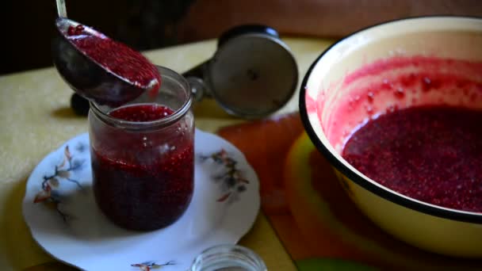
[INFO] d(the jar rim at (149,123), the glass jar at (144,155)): 30 mm
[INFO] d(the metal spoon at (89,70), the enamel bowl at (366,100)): 287 mm
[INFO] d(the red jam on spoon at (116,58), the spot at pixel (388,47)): 267 mm
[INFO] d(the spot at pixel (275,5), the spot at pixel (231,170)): 272 mm
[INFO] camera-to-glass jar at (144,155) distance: 658 mm
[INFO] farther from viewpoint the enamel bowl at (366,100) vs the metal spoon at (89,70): the enamel bowl
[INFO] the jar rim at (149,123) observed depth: 641 mm
